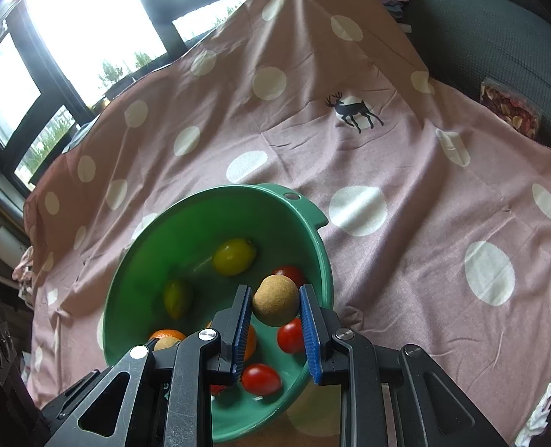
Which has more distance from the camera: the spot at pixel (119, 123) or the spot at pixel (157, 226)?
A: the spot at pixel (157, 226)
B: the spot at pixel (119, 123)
B
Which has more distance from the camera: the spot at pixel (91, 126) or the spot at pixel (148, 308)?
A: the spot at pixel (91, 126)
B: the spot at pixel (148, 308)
A
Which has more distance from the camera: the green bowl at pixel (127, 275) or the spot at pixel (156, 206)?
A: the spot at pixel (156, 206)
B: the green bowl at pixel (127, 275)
A
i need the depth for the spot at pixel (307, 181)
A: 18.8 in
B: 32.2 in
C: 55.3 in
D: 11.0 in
D
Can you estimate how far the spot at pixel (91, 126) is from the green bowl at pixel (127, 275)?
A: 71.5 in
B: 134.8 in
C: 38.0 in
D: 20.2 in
D
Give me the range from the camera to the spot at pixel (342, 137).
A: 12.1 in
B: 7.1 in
A
